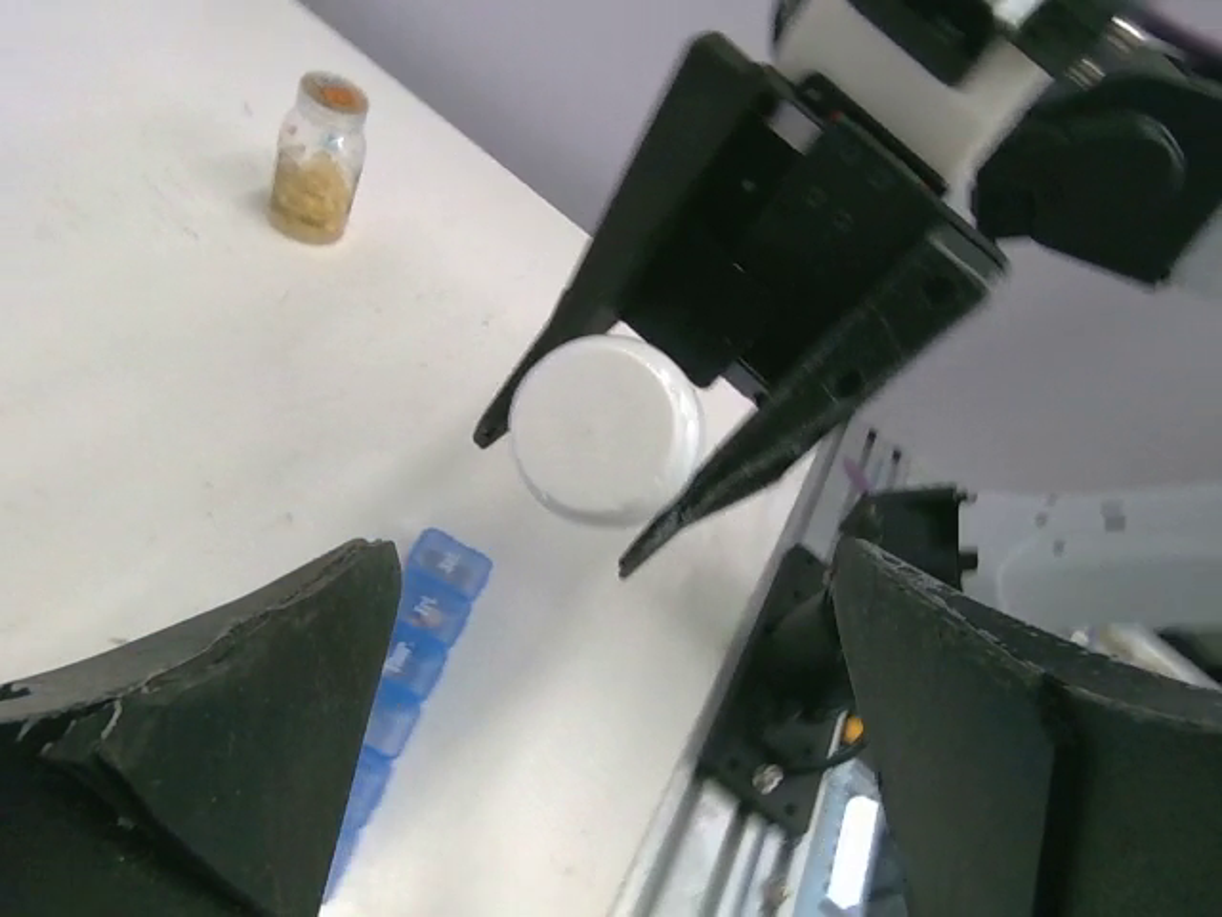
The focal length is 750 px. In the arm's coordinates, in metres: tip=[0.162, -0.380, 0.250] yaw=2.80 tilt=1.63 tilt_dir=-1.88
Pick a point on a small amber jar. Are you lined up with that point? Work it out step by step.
Small amber jar: pixel (319, 151)
Where the gripper would land, going straight down: (343, 859)
Offset right in the image ≈ -0.125 m
Offset up in the image ≈ 0.355 m
Image right, in the arm's axes = (cos(yaw), sin(yaw)) = (cos(2.80), sin(2.80)) = (-0.942, 0.335)
Image up, in the arm's axes = (-sin(yaw), cos(yaw)) = (-0.335, -0.942)
Move = offset right × image right + offset up × image up = -0.125 × (-0.942, 0.335) + 0.355 × (-0.335, -0.942) = (-0.001, -0.376) m
New position = tip + move = (0.162, -0.380) + (-0.001, -0.376) = (0.161, -0.756) m
Length of the move = √((-0.001)² + (-0.376)²) = 0.376 m
Lined up (within 0.02 m)? 0.376 ≥ 0.02, so no
